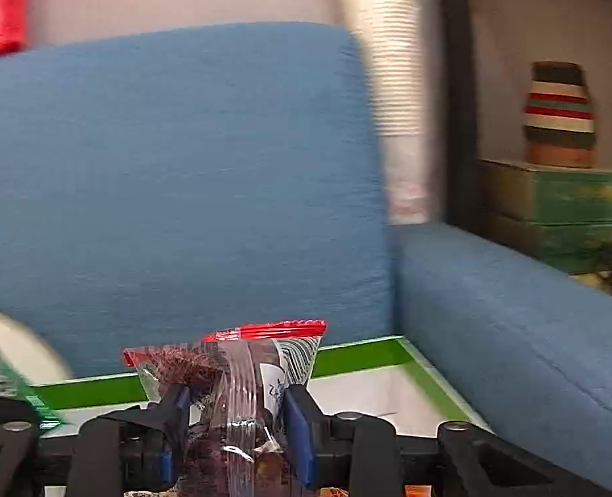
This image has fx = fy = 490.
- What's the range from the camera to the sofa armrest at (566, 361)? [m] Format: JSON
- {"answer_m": 0.211}
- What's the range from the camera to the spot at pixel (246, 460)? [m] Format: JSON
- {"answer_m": 0.119}
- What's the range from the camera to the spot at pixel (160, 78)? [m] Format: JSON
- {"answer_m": 0.357}
